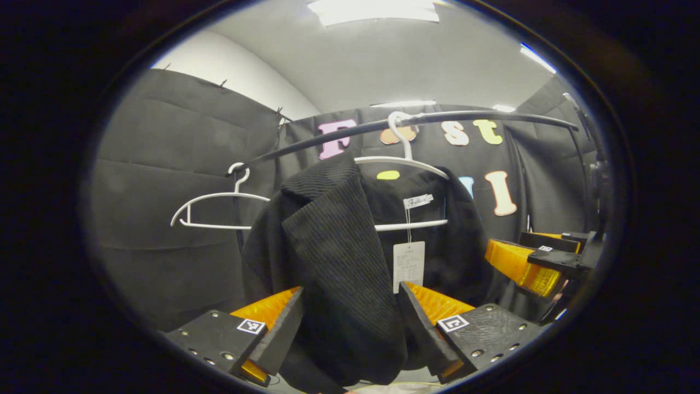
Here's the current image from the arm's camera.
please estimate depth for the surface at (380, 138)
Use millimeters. The camera is 1107mm from the surface at (380, 138).
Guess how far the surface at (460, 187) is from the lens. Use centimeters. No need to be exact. Around 25cm.
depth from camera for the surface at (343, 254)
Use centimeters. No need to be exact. The camera is 13cm from the surface at (343, 254).
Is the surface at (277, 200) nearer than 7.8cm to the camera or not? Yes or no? No.
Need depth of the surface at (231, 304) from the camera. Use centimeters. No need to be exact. Roughly 63cm.
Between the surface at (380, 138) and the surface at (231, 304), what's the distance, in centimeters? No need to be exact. Close to 150cm.
